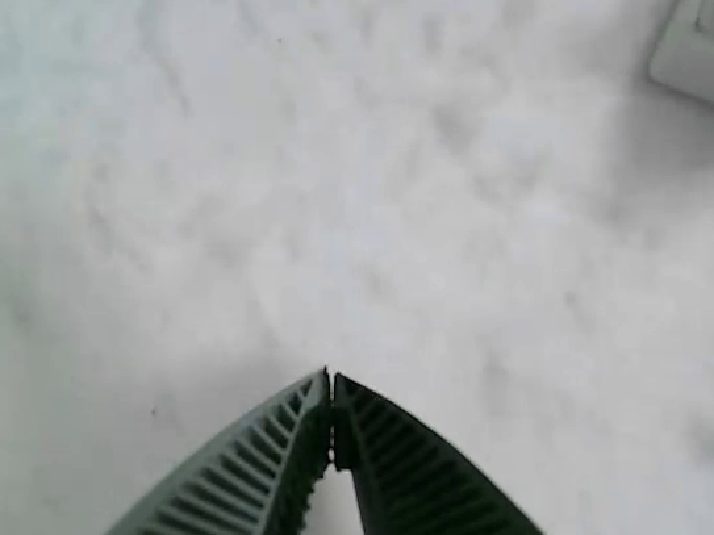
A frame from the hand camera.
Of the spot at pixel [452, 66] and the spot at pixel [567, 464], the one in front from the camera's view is the spot at pixel [567, 464].
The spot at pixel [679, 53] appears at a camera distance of 6 inches.
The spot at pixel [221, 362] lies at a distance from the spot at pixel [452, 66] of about 4 inches.
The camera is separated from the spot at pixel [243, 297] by 6 inches.
